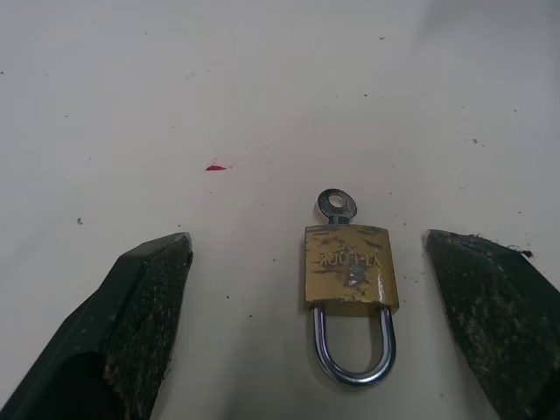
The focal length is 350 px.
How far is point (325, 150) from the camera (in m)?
0.127
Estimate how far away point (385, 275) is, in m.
0.090
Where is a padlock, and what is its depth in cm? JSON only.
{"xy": [351, 282], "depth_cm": 8.9}
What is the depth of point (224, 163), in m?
0.126
